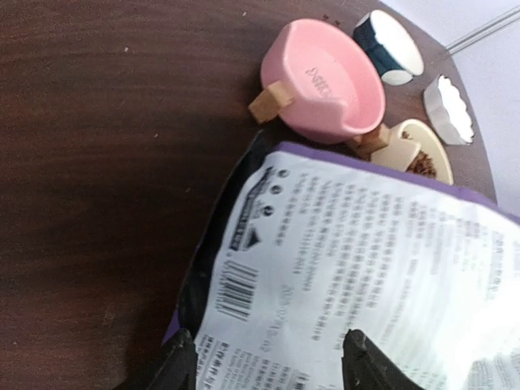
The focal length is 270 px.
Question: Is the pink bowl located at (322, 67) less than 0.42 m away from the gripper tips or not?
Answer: yep

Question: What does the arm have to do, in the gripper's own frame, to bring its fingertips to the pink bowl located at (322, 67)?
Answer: right 0.054 m, up 0.110 m, forward 0.232 m

